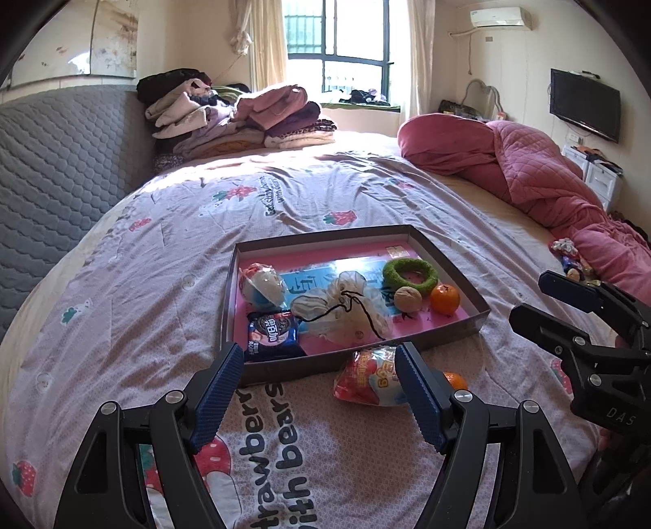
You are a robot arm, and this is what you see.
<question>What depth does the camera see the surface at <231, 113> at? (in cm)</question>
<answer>about 112.5 cm</answer>
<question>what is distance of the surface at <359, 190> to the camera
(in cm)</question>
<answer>about 59.9 cm</answer>
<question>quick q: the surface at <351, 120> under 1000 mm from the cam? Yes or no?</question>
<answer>no</answer>
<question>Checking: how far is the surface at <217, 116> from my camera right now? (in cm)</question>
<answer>about 100.3 cm</answer>
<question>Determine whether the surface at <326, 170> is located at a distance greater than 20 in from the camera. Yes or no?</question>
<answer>yes</answer>
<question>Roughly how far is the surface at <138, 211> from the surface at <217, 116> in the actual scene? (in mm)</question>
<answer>about 786 mm</answer>
